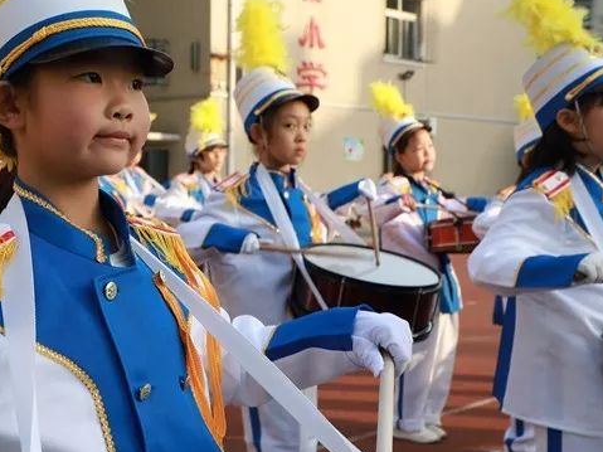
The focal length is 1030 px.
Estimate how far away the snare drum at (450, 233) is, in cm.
704.3
